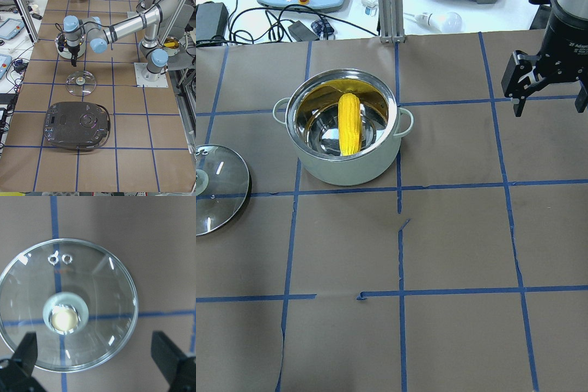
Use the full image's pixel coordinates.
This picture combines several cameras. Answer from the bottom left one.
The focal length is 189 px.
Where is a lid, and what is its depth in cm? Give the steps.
Location: (81, 269)
Edges: (41, 243), (89, 368)
Apparent span = √((89 − 41)² + (368 − 243)²) = 134 px
True span ≈ 21.8 cm
Depth = focal length × true span ÷ apparent span = 189 × 21.8 ÷ 134 = 30.7 cm
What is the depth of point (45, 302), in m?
0.30
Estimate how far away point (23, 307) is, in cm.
30.0
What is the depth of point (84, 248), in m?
0.29
